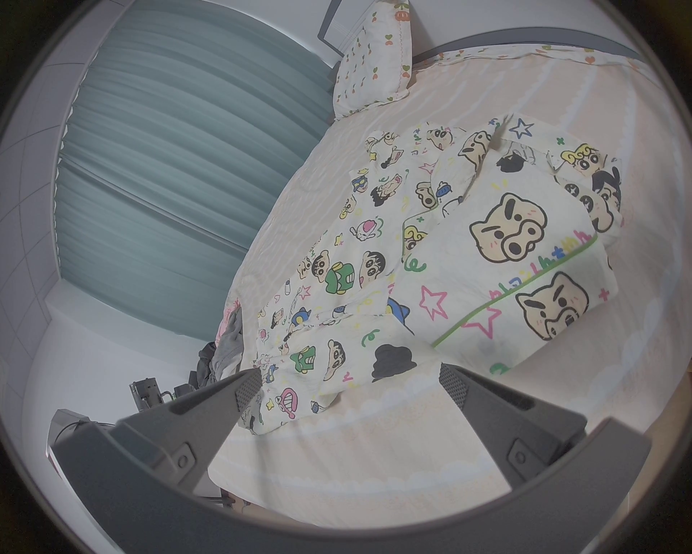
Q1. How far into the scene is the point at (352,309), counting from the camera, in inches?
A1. Approximately 7.5 in

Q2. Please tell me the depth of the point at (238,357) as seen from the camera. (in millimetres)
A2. Approximately 536 mm

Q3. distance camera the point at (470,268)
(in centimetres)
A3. Approximately 10.9 cm

